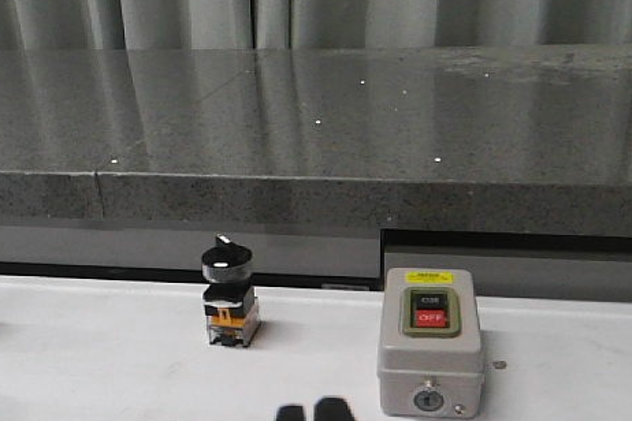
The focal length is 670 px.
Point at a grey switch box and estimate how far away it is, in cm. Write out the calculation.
Pixel: (430, 353)
Opposite edges: (379, 343), (480, 343)
Size in pixels = 480 - 379 = 101 px
Real size ~ 5.6 cm
Depth = focal length * real size / size in pixels = 670 * 5.6 / 101 = 37.1 cm
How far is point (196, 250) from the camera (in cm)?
55.6
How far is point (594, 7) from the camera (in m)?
1.01
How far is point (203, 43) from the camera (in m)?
1.08
